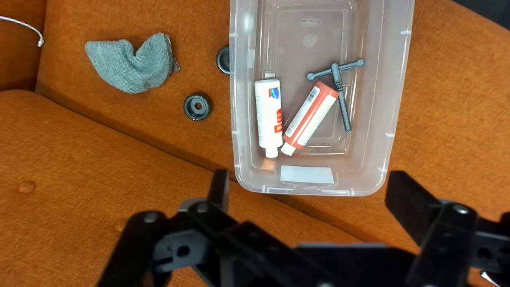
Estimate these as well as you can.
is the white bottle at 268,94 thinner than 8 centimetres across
yes
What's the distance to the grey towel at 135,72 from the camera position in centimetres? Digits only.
57.8
